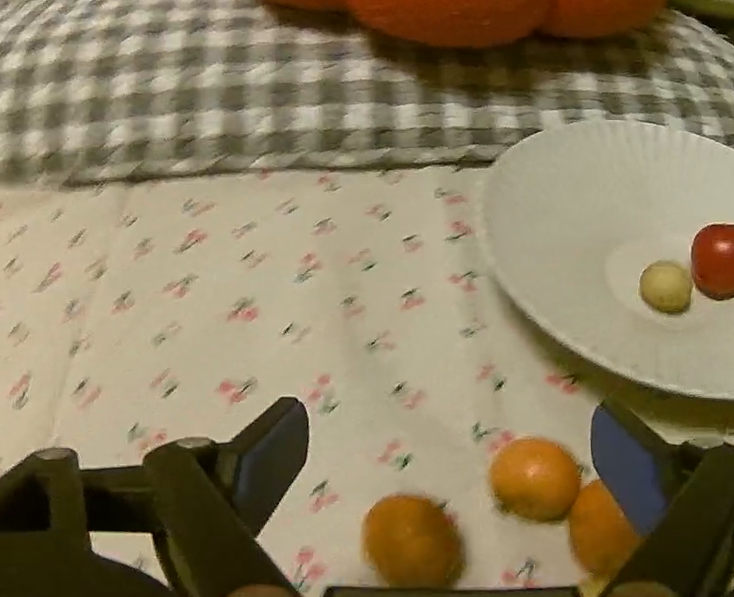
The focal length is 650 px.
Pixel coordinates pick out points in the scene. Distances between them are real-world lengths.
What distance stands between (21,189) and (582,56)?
0.397 m

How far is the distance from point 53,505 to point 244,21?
401 mm

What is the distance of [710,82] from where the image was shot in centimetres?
41.7

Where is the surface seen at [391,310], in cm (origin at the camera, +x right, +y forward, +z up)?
(1.2, 31.9, -0.6)

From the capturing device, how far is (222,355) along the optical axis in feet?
0.991

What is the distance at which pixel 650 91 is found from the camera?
1.327 ft

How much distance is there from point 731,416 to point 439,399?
138mm

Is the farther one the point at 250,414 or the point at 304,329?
the point at 304,329

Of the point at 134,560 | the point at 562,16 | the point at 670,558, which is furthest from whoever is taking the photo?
the point at 562,16

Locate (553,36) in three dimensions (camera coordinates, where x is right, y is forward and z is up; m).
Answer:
(0.131, 0.424, 0.188)

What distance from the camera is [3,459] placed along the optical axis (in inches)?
10.18

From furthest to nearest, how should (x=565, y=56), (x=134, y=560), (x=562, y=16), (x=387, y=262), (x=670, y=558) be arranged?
(x=565, y=56) > (x=562, y=16) > (x=387, y=262) > (x=134, y=560) > (x=670, y=558)

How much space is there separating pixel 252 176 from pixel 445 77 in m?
0.138

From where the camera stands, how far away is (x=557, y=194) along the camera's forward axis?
0.346 m

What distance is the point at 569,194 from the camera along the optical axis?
1.147 ft

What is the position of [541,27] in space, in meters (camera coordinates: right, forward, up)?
(0.112, 0.389, 0.178)

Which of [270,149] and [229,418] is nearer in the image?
[229,418]

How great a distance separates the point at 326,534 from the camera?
240 mm

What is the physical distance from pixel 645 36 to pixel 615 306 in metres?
0.265

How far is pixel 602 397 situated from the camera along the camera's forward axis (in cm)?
28.0

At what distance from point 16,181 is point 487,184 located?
0.305m

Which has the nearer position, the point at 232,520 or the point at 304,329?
the point at 232,520

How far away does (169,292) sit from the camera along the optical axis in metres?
0.331
